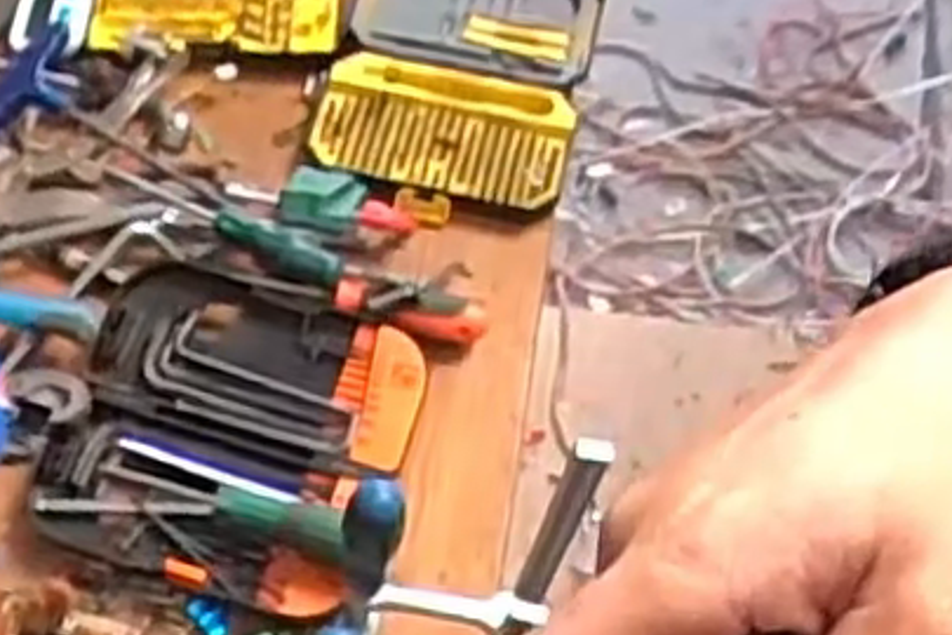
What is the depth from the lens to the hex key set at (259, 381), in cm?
93.0
